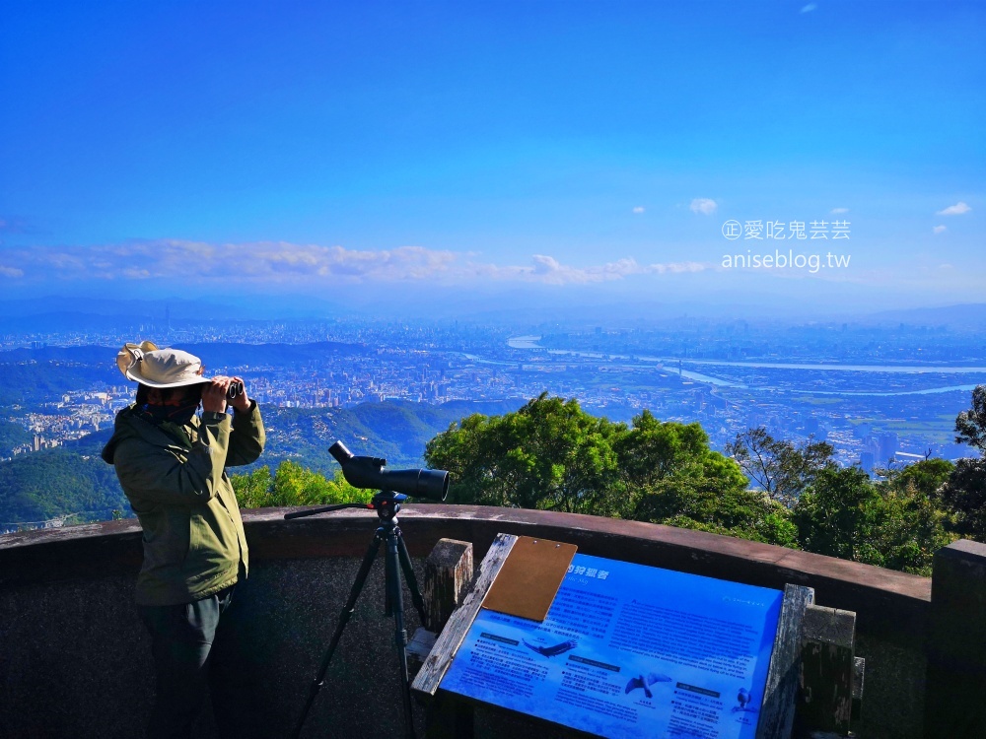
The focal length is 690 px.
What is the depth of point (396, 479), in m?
2.203
